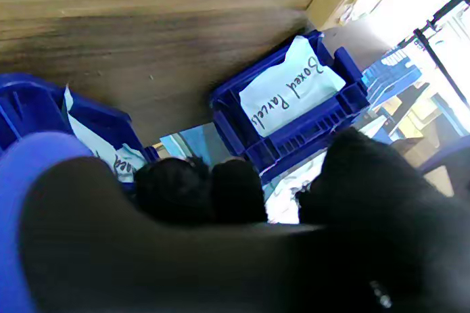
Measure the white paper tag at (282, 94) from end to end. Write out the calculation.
Real size ≈ 12.2 cm
Edge pixels: (251, 122), (319, 62)
Size in the image = √((319 - 251)² + (122 - 62)²) = 91 px
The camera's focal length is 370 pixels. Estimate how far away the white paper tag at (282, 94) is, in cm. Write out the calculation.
Depth = focal length · real size / size in the image = 370 · 12.2 / 91 = 49.6 cm
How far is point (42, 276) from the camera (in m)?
0.07
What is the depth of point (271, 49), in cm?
53.3
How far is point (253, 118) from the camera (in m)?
0.52
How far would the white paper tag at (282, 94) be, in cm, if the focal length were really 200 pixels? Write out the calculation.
Depth = focal length · real size / size in the image = 200 · 12.2 / 91 = 26.8 cm
